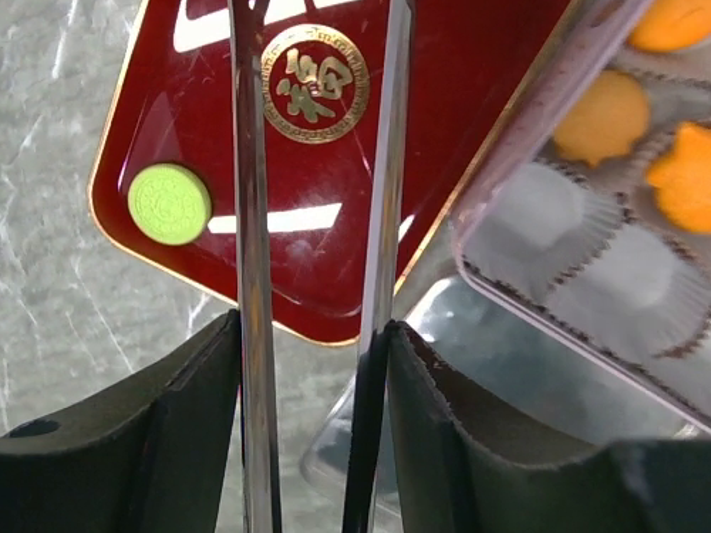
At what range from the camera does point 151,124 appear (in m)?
0.282

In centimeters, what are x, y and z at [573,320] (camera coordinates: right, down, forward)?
(10.5, 2.6, 27.0)

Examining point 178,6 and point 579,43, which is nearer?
point 579,43

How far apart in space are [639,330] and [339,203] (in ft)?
0.528

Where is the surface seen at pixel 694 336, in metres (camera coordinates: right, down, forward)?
(0.162, 0.033, 0.270)

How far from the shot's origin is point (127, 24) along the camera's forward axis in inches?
10.49

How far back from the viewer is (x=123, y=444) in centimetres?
6.7

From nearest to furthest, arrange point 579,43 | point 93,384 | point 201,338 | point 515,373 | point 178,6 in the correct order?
point 201,338 < point 579,43 < point 178,6 < point 515,373 < point 93,384

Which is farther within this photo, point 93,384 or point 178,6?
point 93,384

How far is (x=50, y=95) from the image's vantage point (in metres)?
0.284

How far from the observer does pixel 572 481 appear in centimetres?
4.2

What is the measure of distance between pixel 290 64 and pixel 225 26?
0.035m

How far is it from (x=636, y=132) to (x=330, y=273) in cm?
16.2

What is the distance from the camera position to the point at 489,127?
0.874 feet

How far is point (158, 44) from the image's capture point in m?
0.260

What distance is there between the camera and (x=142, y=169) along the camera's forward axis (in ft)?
0.955

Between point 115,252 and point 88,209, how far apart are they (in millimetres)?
28

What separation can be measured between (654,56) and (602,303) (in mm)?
112

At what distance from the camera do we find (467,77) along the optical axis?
0.852 feet

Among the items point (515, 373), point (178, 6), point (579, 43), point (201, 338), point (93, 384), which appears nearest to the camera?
point (201, 338)

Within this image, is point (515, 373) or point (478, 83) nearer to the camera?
point (478, 83)

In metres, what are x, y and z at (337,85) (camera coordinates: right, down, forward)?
(-0.009, -0.087, 0.267)

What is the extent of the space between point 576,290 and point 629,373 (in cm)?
4.7
